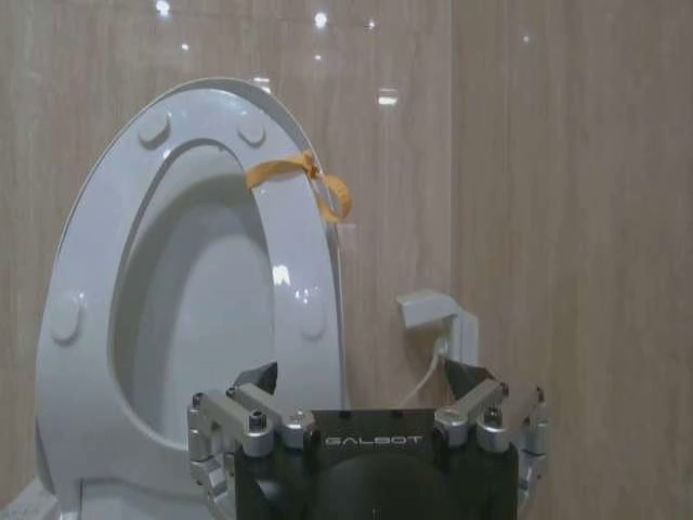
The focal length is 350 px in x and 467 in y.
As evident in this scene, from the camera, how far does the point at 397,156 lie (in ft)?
2.706

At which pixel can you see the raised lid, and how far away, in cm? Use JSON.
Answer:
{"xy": [206, 303], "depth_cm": 52.1}

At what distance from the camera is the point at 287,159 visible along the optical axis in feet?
1.545

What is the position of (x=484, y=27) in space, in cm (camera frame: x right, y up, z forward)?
(27.4, 37.3, 73.1)

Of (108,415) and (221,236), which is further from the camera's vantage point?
(221,236)

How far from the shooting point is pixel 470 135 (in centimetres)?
80.0

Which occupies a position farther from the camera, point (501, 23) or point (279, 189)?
point (501, 23)

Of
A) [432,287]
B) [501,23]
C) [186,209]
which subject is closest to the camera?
[186,209]

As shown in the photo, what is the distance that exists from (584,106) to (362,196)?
455 millimetres

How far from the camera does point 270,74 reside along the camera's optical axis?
819 millimetres

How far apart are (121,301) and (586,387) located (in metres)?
0.607

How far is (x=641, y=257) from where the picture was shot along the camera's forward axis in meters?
0.377

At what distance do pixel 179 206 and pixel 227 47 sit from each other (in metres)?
0.448

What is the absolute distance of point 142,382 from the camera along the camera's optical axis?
46.7cm

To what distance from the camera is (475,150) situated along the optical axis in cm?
77.0

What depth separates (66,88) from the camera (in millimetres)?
772

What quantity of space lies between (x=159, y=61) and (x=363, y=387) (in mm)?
728

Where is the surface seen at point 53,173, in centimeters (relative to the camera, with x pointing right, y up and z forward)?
(-66.1, 15.2, 76.3)
